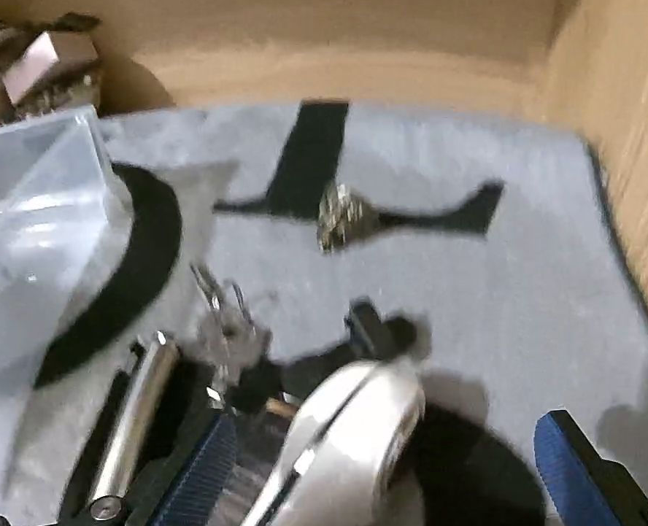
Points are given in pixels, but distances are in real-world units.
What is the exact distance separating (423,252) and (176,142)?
8.44 inches

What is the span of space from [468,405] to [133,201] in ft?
0.783

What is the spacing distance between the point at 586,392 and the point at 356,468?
0.109 meters

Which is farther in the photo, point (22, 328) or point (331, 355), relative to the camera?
point (22, 328)

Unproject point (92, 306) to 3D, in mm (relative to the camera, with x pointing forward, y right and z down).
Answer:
(217, -125, 21)

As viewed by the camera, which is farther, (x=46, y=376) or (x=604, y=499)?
(x=46, y=376)

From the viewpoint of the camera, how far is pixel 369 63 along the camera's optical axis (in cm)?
37.6

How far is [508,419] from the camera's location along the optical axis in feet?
0.517

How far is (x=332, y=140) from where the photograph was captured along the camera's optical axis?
1.028 ft

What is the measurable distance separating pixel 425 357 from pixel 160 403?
114 mm

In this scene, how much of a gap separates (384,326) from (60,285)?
18.7cm

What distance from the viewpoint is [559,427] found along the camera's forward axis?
89 mm

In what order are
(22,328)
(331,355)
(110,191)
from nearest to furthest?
1. (331,355)
2. (22,328)
3. (110,191)

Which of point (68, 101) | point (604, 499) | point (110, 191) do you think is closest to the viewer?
point (604, 499)

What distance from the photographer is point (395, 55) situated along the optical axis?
14.45 inches

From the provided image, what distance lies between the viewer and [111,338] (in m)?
0.202

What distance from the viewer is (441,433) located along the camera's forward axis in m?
0.157

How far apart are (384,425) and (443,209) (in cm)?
16.2

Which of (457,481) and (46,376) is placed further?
(46,376)

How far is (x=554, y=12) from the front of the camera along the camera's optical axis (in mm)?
307

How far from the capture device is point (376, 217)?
0.770 ft

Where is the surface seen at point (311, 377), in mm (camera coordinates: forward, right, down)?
(172, -5, 44)

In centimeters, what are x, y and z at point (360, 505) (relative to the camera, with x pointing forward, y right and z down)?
(11.8, 0.9, 7.1)
